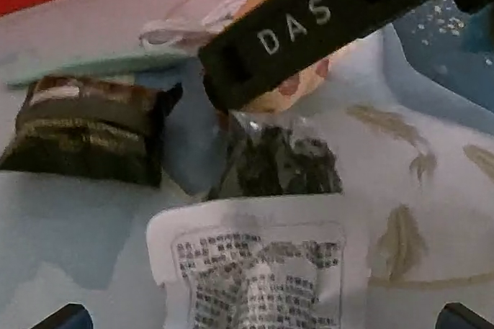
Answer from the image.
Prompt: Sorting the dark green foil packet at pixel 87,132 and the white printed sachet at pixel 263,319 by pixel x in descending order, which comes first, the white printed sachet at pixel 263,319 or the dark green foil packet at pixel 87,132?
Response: the white printed sachet

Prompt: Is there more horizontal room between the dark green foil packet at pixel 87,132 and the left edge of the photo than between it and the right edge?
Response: no

